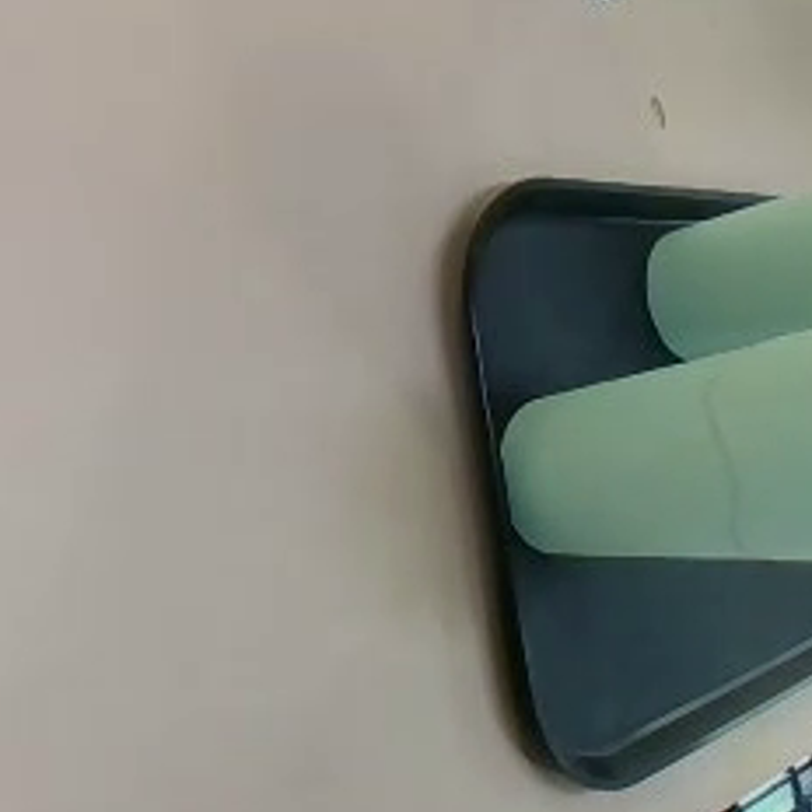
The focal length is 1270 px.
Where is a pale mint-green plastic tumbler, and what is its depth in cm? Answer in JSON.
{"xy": [789, 446], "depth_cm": 40.9}
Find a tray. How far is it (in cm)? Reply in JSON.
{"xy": [635, 656], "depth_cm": 56.6}
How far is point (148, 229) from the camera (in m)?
0.398
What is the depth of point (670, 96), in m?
0.644
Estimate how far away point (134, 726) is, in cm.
37.2
